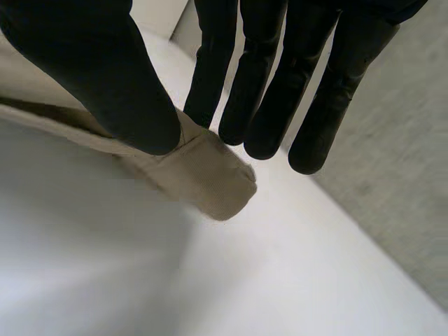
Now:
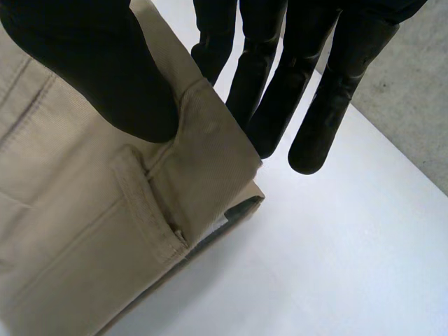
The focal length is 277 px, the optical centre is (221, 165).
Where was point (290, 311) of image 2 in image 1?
out of view
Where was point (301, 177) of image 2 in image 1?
[293, 304]
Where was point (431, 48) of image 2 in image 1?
[408, 158]
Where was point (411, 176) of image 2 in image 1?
[404, 287]
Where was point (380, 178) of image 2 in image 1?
[375, 294]
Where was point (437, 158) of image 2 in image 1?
[428, 267]
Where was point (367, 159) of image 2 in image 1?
[359, 270]
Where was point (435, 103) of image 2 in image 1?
[418, 210]
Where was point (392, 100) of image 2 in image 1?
[375, 203]
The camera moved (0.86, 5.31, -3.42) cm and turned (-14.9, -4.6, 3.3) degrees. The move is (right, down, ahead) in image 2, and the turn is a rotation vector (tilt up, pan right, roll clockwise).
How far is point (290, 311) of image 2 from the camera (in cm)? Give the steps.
Same point in image 1: out of view, so can't triangulate
Depth ≈ 24.8 cm
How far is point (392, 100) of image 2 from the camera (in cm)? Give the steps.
Same point in image 1: (375, 203)
Lens distortion: small
Corrected for the turn = (375, 203) rotated by (14.9, 4.6, -3.3) degrees = (406, 121)
Shift in y = 121 − 100 = 21 px
Pixels from centre = 121 − 165 = -44 px
Depth = (focal length × move down − pixels from centre × move ahead) / shift = (277 × 5.31 − (-44) × (-3.42)) / 21 = (1470.87 − 150.48) / 21 = 1320.39 / 21 = 62.9 cm
